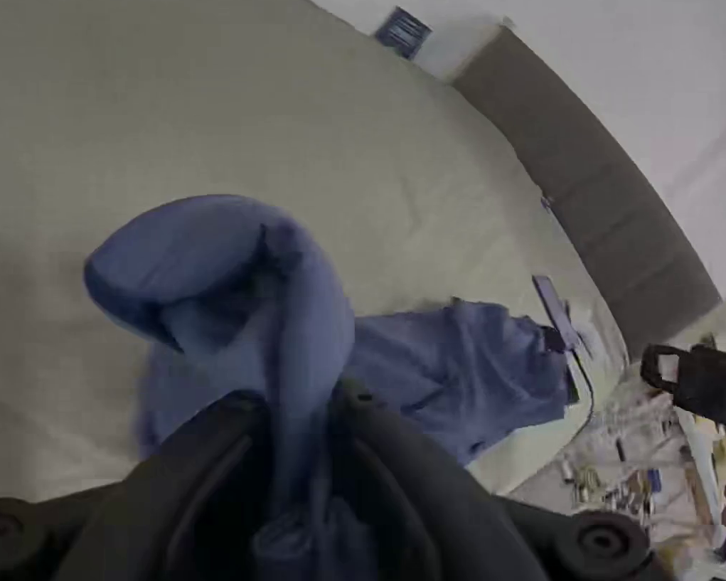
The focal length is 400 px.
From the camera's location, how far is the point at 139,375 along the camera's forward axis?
232 millimetres

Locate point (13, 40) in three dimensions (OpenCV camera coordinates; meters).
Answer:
(-0.349, -0.235, 0.240)

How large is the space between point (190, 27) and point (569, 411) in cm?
84.9

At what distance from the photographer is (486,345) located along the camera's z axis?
1.454ft

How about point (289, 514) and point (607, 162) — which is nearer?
point (289, 514)

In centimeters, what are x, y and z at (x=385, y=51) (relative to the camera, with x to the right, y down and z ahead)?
(8.0, -68.3, 102.5)

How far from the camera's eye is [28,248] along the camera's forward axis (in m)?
0.207

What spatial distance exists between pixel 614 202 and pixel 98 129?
111.7cm

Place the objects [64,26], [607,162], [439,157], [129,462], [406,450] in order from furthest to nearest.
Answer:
[607,162] → [439,157] → [64,26] → [129,462] → [406,450]

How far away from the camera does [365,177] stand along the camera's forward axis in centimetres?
54.4

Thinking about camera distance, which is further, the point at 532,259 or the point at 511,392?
the point at 532,259

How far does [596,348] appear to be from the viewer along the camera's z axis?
2.638ft

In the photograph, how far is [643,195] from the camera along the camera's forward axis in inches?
34.36

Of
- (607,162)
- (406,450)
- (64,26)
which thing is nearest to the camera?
(406,450)

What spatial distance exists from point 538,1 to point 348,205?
1.377 metres

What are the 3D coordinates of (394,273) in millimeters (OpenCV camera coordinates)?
(38, -19, 477)

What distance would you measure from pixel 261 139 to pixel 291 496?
42.1cm

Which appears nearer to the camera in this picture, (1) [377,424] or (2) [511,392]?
(1) [377,424]

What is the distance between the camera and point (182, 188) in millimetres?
325

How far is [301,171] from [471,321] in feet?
0.855

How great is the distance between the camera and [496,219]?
793 mm

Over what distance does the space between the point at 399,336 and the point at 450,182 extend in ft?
1.458

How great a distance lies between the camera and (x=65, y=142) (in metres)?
0.254
